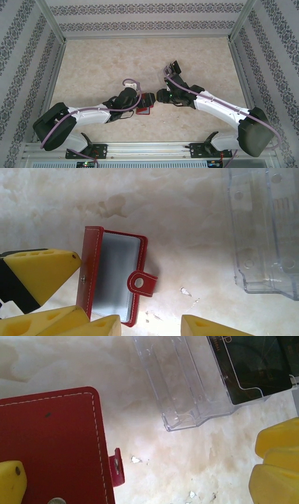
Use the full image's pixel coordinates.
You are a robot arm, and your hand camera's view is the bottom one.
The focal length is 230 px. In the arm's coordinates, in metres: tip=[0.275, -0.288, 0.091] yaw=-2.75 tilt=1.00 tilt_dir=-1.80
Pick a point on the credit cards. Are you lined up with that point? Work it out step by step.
Credit cards: pixel (255, 349)
Going straight down, the gripper lands at: (112, 472)
Error right in the image: about 0.127 m
Error up in the image: about 0.099 m
Image right, in the arm's axes = (cos(yaw), sin(yaw)) = (cos(-2.75), sin(-2.75)) = (-0.924, -0.382)
Image up, in the arm's axes = (-sin(yaw), cos(yaw)) = (0.382, -0.924)
Move = error right * image right + error up * image up = 0.127 * (-0.924, -0.382) + 0.099 * (0.382, -0.924) = (-0.080, -0.140) m
New position = tip + move = (0.275, -0.288) + (-0.080, -0.140) = (0.195, -0.428) m
Distance to move = sqrt((-0.080)^2 + (-0.140)^2) = 0.161 m
Lined up (within 0.02 m)? 0.161 >= 0.02, so no
